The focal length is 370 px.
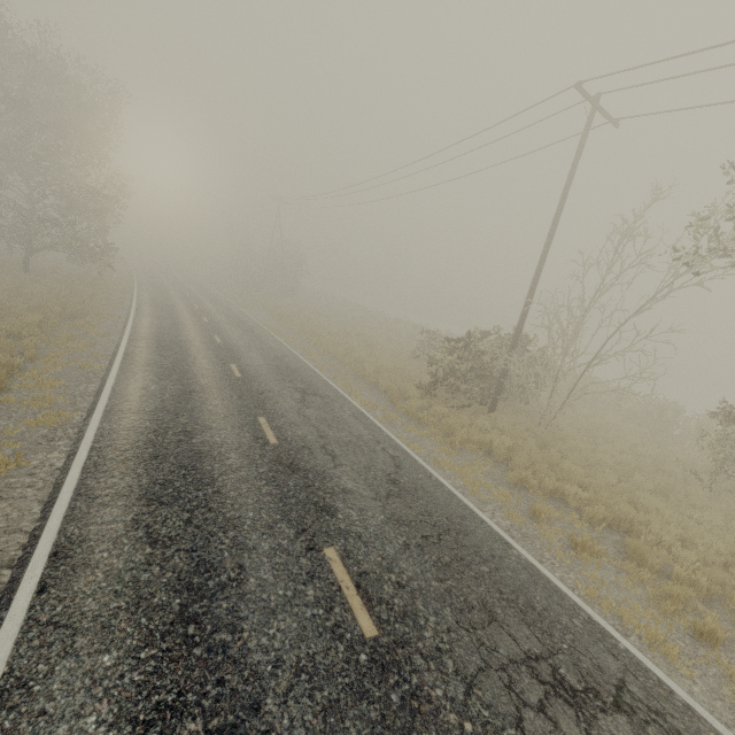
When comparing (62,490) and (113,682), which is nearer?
(113,682)

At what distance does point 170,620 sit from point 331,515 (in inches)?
112

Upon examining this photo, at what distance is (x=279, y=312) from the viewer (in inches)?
1192

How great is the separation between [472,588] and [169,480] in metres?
5.41

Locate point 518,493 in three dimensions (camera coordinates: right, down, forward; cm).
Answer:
(384, 320, 934)

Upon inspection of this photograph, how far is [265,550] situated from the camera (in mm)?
5414

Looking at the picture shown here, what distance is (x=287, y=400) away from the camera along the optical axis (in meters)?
11.6

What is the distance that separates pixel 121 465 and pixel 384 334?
2664 cm

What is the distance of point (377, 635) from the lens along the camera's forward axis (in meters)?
4.45

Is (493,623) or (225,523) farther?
(225,523)

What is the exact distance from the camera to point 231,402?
10484mm

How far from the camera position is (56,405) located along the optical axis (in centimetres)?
885

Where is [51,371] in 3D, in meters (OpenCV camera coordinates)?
(-9.17, 0.12, 10.66)

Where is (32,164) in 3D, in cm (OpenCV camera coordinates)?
(-1988, -1204, 2183)

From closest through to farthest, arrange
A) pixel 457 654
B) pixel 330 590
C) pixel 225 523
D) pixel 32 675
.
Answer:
pixel 32 675
pixel 457 654
pixel 330 590
pixel 225 523

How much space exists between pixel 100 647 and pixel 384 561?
3566mm

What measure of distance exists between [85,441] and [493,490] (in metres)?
9.02

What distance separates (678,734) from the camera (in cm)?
413

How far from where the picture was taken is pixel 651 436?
16.4 metres

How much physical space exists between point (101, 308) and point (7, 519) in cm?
1821

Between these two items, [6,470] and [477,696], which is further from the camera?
[6,470]

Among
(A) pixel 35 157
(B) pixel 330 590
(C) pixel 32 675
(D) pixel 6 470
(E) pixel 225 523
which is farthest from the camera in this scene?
(A) pixel 35 157
